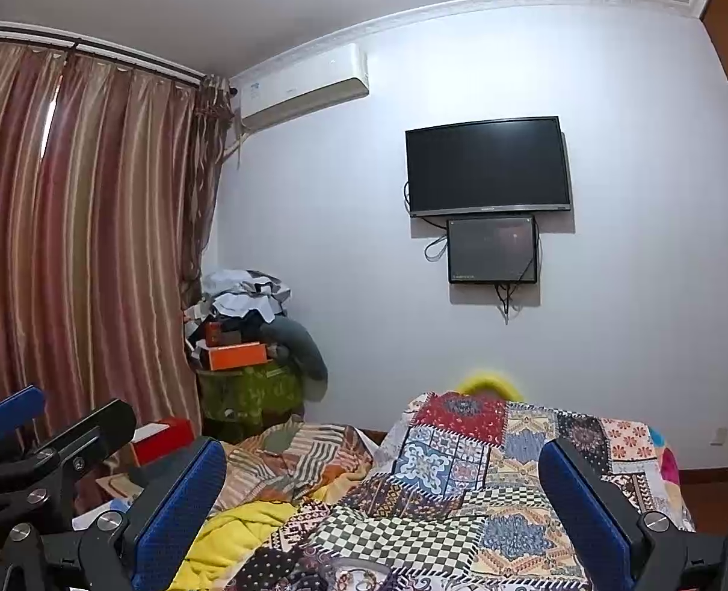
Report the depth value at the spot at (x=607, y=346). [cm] 135.8 centimeters
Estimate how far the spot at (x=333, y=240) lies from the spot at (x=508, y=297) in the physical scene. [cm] 93.1 centimeters
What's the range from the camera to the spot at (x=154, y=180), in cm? 181.5 centimeters
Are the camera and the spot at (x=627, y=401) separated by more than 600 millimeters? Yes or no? yes
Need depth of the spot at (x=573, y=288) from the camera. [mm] 1424 millimeters
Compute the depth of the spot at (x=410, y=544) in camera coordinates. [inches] 17.9 inches
